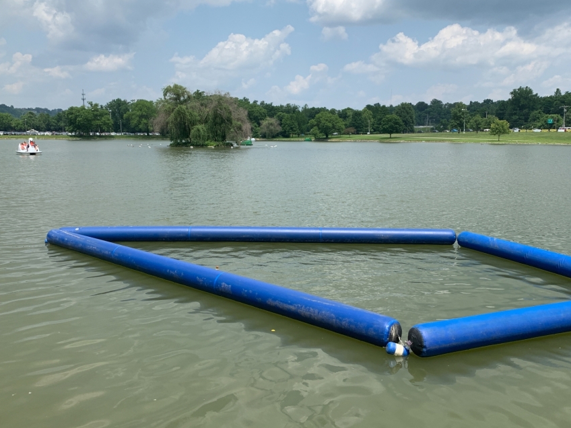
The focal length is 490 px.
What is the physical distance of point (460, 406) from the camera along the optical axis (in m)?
5.61

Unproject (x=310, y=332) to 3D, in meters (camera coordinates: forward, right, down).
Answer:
(7.67, 0.40, 1.85)

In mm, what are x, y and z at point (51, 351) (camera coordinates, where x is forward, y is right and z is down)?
(7053, -3288, 1939)

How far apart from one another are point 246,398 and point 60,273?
6.76 meters

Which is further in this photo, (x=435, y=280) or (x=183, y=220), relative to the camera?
(x=183, y=220)

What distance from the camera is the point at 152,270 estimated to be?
1022 centimetres

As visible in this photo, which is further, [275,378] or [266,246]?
[266,246]

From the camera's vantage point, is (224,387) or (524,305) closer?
(224,387)

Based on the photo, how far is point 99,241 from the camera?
476 inches

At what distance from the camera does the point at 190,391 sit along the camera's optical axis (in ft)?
19.5

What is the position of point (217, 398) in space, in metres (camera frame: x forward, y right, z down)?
(5.78, -0.79, 2.15)

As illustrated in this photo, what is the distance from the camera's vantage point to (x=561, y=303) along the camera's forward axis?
7602mm

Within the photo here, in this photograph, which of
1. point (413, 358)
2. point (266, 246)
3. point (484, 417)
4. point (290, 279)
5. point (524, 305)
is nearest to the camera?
point (484, 417)

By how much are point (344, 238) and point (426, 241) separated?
2.26 m

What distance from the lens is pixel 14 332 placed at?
303 inches

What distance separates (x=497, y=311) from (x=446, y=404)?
3.34m

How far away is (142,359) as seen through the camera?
6.76 m

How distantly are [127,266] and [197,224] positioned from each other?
640cm

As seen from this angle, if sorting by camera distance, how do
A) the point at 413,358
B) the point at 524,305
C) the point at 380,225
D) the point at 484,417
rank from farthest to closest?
the point at 380,225
the point at 524,305
the point at 413,358
the point at 484,417

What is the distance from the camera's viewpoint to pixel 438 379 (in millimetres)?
6240

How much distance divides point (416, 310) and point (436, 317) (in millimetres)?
444

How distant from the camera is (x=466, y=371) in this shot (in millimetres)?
6431

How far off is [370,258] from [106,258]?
6.31 metres
